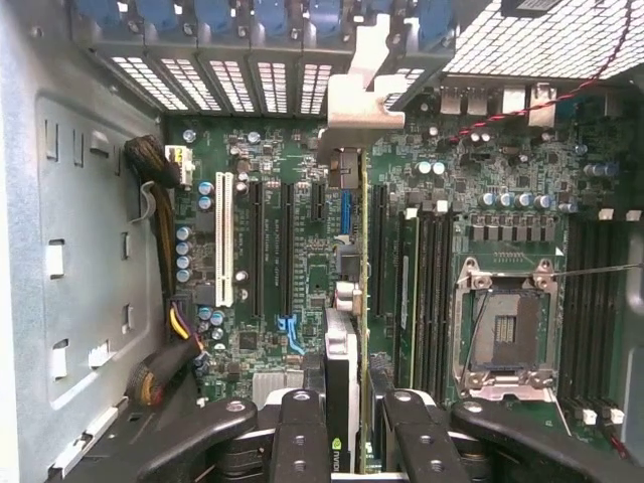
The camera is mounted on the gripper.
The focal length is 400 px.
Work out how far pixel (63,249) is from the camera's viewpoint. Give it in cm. Around 14.9 cm.
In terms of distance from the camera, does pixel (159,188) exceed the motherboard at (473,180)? No.
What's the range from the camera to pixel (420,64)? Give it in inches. Around 6.6 in.
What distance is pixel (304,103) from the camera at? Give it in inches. Around 9.0 in.
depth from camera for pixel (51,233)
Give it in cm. Around 14.1 cm.
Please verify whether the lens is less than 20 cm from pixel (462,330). No.
